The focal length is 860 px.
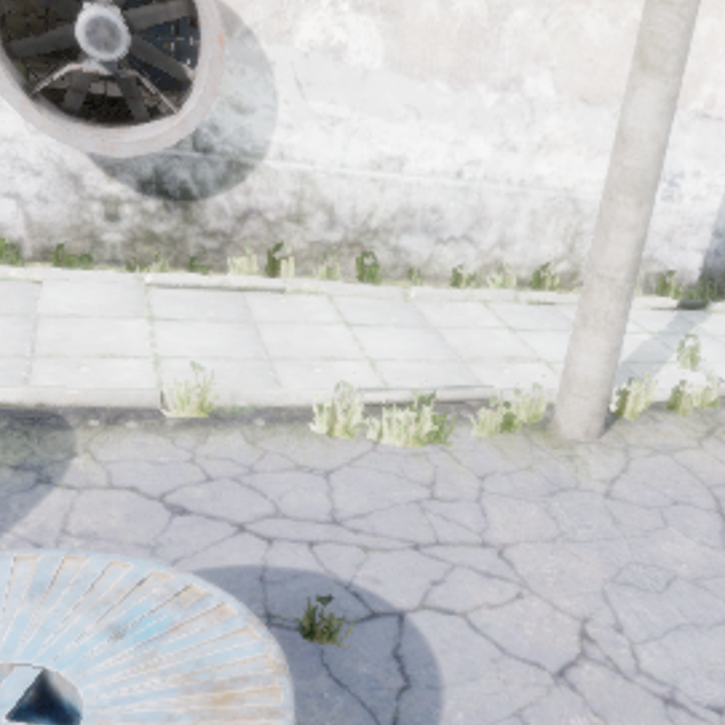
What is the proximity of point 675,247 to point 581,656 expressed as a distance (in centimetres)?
898

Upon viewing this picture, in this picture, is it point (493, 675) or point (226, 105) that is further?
point (226, 105)

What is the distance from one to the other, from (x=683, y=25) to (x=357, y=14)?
4.78 m

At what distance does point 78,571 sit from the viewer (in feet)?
12.9

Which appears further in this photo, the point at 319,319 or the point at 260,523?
the point at 319,319

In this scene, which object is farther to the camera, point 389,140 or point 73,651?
point 389,140

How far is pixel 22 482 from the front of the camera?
626 centimetres

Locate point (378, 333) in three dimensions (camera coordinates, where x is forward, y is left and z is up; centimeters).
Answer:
(972, -24, 28)

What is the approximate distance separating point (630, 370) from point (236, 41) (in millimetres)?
5583

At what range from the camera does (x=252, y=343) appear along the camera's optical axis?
9.04 metres

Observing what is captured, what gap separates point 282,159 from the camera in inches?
423

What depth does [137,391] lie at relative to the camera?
7.44 m

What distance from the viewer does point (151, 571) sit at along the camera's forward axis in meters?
3.96

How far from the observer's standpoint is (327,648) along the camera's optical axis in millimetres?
4824

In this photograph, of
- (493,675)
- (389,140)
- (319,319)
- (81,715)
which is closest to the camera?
(81,715)

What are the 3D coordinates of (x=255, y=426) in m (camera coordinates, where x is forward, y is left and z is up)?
(7.34, 0.82, -0.57)

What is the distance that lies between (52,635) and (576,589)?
10.8ft

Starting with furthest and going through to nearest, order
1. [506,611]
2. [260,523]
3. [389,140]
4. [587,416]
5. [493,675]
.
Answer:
[389,140] > [587,416] > [260,523] > [506,611] > [493,675]

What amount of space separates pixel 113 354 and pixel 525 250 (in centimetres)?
584

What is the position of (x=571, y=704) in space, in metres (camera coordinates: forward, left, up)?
(4.47, -1.16, -1.91)

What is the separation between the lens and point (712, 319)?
38.6 ft

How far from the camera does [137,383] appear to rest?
7.89 m

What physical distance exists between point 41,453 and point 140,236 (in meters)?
4.59
